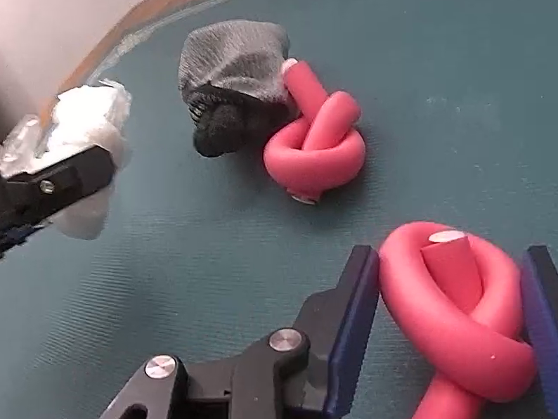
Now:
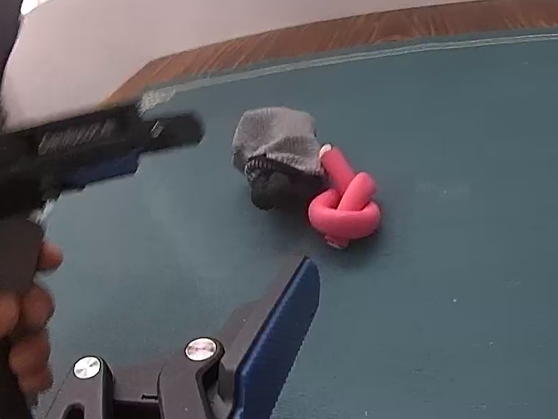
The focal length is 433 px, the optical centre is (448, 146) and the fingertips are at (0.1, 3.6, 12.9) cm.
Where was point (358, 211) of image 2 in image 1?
[332, 148]
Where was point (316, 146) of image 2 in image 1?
[279, 64]
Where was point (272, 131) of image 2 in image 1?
[224, 51]
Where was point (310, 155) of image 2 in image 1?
[270, 75]
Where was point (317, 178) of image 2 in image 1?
[279, 107]
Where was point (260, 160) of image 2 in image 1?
[204, 91]
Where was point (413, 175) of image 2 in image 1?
[418, 88]
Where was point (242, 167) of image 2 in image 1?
[189, 103]
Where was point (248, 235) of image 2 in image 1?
[201, 187]
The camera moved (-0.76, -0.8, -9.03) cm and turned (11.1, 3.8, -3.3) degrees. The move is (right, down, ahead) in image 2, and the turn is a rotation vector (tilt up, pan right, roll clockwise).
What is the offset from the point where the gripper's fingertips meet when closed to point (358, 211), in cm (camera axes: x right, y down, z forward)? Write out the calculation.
In image 1: (332, 148)
Lens distortion: small
With the camera's turn undone = (332, 148) rotated by (-11.1, -3.8, 3.3) degrees = (296, 226)
Disparity in x = 296 - 358 = -62 px
Pixels from centre = 296 - 448 = -152 px
Depth = (focal length * move right - pixels from centre * move ahead) / disparity = (433 * (-0.76) - (-152) * (-9.03)) / (-62) = (-329.08 - 1372.56) / (-62) = -1701.64 / (-62) = 27.4 cm
Right of the camera = (x - centre x) * depth / focal length = (358 - 448) * 27.4 / 433 = -5.7 cm
Down from the camera = (y - centre y) * depth / focal length = (211 - 146) * 27.4 / 433 = 4.1 cm
From the fingertips = (right, down, depth) - fingertips = (-5.7, 4.1, 27.4) - (0.1, 3.6, 12.9) = (-5.8, 0.5, 14.5) cm
If I closed now, would that point be between the fingertips? no
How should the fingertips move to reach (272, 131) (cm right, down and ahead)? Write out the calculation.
In image 1: (224, 51)
Lens distortion: too large to triangulate
Depth by eye: about 30.5 cm
Right of the camera: about -13.2 cm
Down from the camera: about -1.1 cm
From the fingertips = (right, down, depth) - fingertips = (-13.2, -1.1, 30.5) - (0.1, 3.6, 12.9) = (-13.3, -4.7, 17.6) cm
If I closed now, would that point be between the fingertips? no
